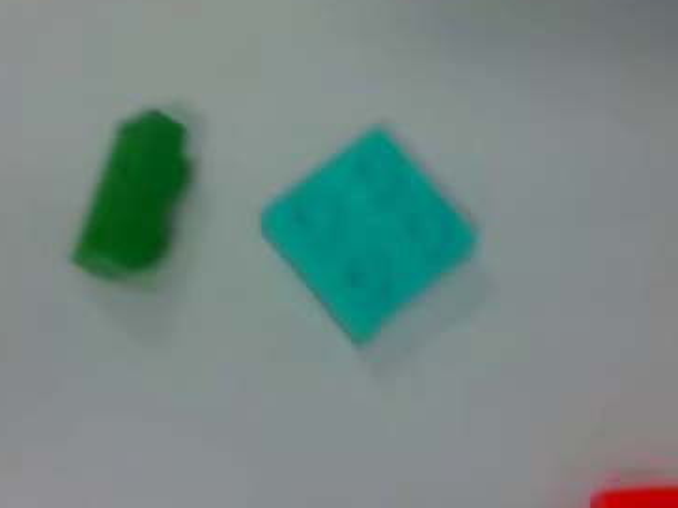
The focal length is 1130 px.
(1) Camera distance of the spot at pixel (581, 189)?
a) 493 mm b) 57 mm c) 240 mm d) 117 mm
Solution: c)
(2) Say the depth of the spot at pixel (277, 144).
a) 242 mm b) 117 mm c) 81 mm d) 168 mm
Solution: a)
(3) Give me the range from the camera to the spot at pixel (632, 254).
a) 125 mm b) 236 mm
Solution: b)
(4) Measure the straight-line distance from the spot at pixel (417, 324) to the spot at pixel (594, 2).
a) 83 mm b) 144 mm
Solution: a)
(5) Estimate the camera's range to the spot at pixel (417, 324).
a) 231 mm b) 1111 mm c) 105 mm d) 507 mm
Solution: a)
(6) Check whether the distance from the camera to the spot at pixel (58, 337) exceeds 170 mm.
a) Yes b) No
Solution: a)
